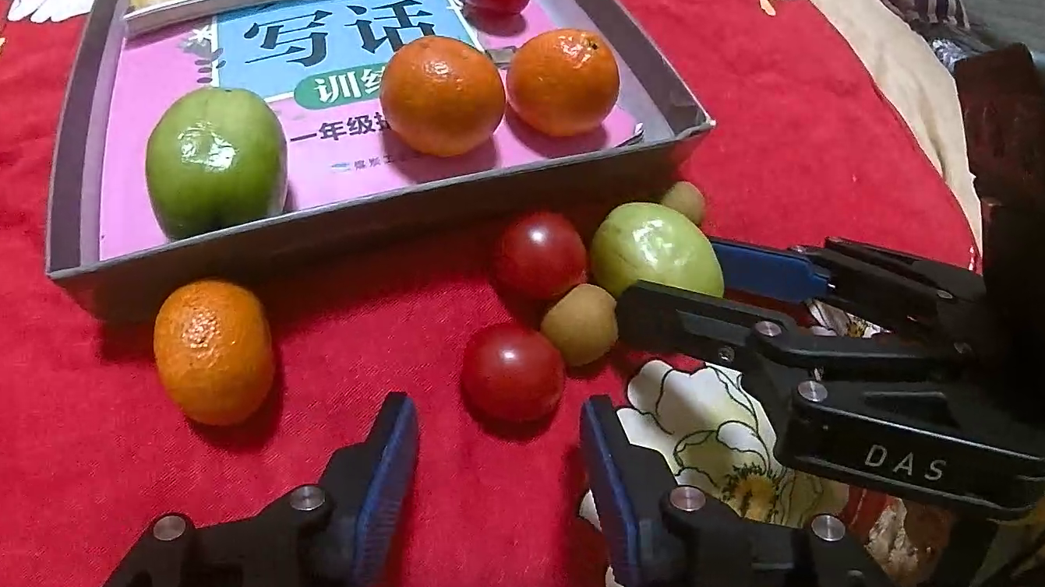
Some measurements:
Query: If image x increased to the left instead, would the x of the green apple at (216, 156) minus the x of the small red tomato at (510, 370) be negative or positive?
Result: Positive.
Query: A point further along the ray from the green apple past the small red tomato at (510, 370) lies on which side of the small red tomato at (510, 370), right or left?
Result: Right.
